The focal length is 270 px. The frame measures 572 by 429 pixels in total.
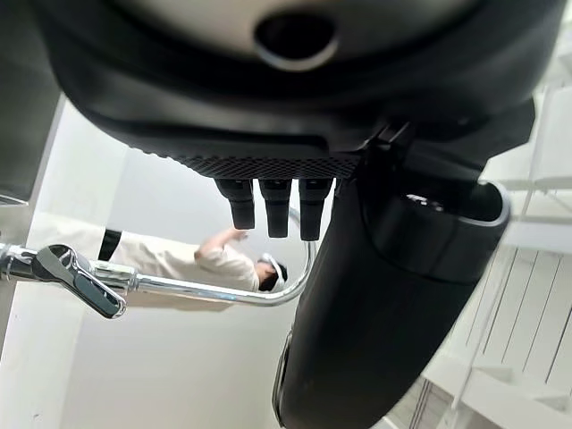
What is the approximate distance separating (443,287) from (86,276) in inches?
13.18

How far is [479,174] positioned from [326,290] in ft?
0.154

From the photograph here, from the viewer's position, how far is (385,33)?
0.049 metres

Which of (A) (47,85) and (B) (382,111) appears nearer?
(B) (382,111)

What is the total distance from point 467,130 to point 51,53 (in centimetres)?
8.4

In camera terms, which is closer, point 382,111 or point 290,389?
point 382,111

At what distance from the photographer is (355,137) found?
62 millimetres

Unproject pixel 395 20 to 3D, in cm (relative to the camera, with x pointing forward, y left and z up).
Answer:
(4.7, -1.7, 3.5)

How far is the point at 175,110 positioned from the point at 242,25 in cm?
2.1

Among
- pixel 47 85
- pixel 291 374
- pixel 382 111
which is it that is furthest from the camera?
pixel 47 85

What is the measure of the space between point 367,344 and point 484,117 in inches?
2.36

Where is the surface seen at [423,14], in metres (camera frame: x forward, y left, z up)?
(0.045, -0.021, 0.035)

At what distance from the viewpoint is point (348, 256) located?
0.234 feet

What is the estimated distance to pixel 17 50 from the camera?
0.281m

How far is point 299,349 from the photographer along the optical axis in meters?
0.085

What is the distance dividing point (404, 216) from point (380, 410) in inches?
2.49

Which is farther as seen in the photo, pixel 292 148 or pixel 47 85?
pixel 47 85

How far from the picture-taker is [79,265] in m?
0.283

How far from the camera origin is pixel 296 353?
0.284 ft

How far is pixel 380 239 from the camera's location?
6.5cm

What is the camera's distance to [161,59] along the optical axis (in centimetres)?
4.9

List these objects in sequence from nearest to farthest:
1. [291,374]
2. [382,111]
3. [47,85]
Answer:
1. [382,111]
2. [291,374]
3. [47,85]

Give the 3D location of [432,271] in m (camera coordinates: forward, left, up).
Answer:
(0.063, -0.031, -0.011)
